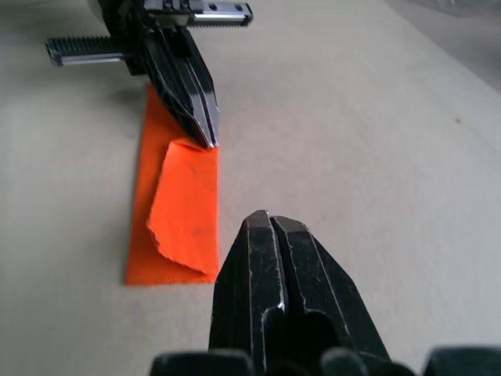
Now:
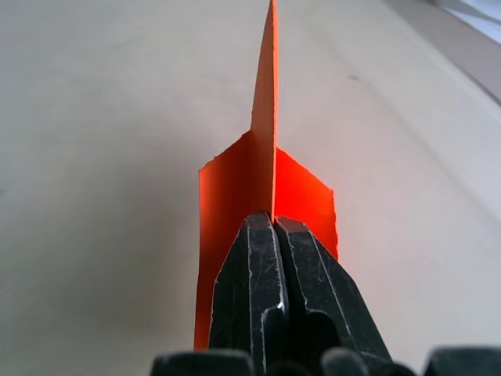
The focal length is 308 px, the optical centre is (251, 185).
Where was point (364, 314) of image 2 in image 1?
on the gripper
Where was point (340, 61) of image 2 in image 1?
[430, 101]
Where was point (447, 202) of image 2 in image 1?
out of view
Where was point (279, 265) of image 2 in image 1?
on the gripper
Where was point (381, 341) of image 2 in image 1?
on the gripper
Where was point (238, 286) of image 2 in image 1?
on the gripper
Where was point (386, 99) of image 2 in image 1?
[475, 134]
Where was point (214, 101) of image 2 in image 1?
[319, 106]
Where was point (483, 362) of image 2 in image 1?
on the gripper
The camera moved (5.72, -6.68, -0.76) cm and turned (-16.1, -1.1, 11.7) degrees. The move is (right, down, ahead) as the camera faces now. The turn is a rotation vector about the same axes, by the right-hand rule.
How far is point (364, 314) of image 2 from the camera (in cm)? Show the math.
Match in image 1: it moves with the camera, so can't triangulate
Depth by eye ≈ 6.0 cm
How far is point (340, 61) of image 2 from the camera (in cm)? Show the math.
Match in image 1: (430, 101)
Lens distortion: small
With the camera's turn undone = (430, 101) rotated by (16.1, 1.1, -11.7) degrees = (432, -48)
Shift in y = -48 - 61 = -109 px
Pixels from centre = -48 - 185 = -233 px
Depth = (focal length · move down - pixels from centre · move ahead) / shift = (308 · (-6.68) - (-233) · (-0.76)) / (-109) = (-2057.44 - 177.08) / (-109) = -2234.52 / (-109) = 20.5 cm
